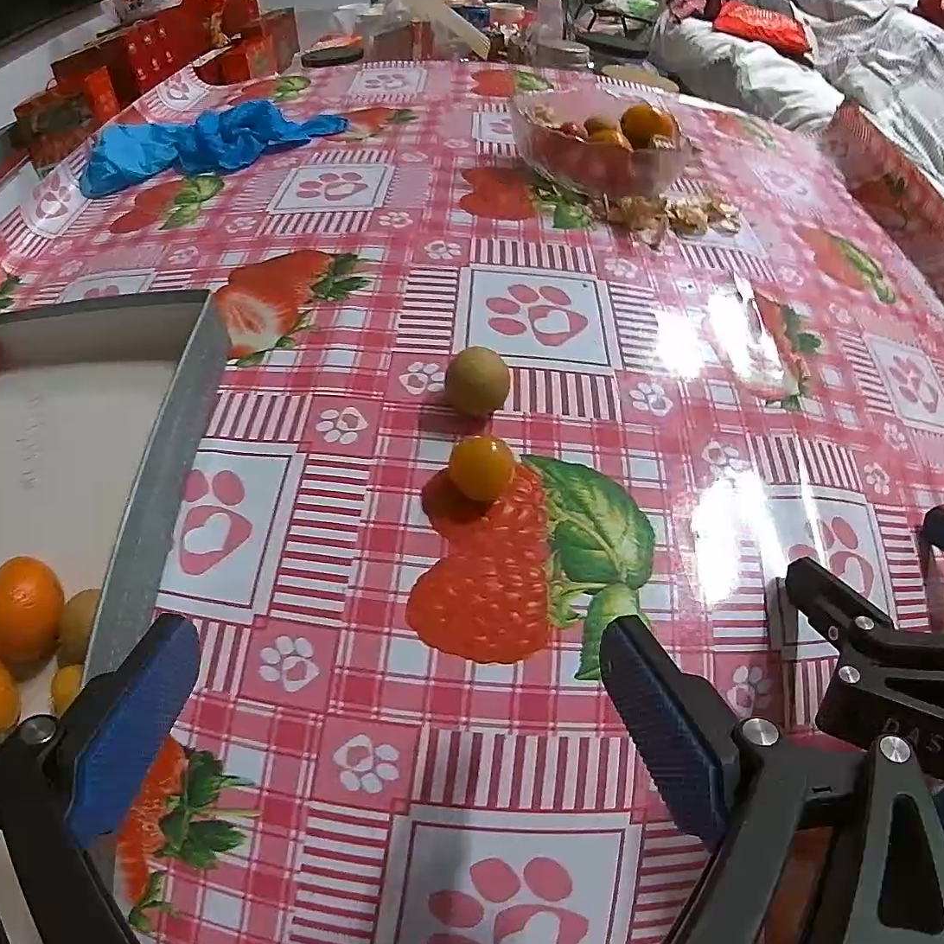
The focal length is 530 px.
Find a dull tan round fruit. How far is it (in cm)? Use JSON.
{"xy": [477, 381], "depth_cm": 19.6}
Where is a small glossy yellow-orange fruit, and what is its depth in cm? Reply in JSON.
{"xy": [480, 466], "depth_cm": 17.8}
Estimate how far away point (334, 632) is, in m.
0.17
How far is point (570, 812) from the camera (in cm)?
13.2
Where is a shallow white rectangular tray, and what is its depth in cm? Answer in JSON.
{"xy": [4, 485], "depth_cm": 20.4}
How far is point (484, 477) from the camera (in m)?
0.18
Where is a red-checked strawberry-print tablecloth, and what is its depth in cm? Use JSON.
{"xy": [566, 744], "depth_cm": 14.4}
